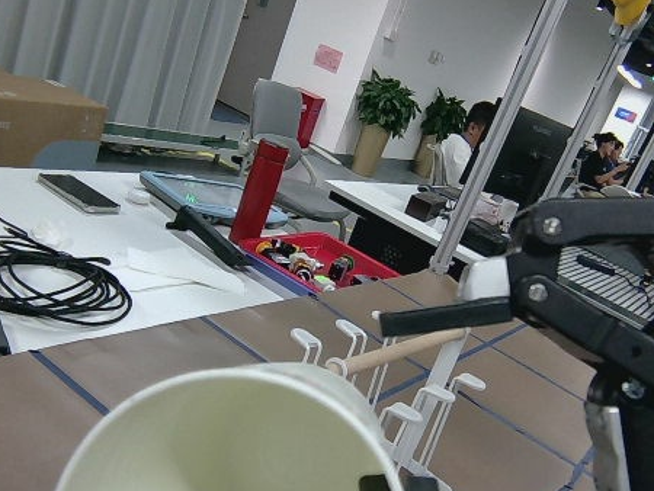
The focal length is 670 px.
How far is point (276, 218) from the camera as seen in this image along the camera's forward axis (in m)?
1.522

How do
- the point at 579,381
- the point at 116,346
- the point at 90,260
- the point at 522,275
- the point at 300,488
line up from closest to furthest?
1. the point at 522,275
2. the point at 300,488
3. the point at 116,346
4. the point at 90,260
5. the point at 579,381

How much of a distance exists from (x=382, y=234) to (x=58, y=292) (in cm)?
142.2

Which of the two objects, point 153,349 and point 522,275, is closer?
point 522,275

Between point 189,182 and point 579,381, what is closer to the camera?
point 579,381

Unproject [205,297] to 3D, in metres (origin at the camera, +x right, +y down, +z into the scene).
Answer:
(-0.201, 0.086, 1.129)

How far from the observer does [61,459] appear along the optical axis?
563 mm

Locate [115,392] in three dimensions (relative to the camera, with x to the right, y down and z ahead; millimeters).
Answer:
(-210, 147, 674)

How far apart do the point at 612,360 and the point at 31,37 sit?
3983mm

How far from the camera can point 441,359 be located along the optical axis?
67.9 centimetres

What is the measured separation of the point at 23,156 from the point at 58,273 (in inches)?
87.43

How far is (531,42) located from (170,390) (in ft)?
4.127

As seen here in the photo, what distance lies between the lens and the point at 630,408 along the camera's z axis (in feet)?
0.600

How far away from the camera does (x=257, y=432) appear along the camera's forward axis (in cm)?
21.0

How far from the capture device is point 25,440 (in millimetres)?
568

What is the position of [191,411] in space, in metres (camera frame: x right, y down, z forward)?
(-0.039, 0.048, 0.195)

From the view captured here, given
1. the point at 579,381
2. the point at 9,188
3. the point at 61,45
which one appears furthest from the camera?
the point at 61,45

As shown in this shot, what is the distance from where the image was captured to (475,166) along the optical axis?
1348mm

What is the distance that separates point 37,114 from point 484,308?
3.121 meters

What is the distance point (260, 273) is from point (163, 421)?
109.3 centimetres

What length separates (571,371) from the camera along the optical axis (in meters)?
1.197

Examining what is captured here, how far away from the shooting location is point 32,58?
3.695 meters

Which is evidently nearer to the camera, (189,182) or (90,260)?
(90,260)
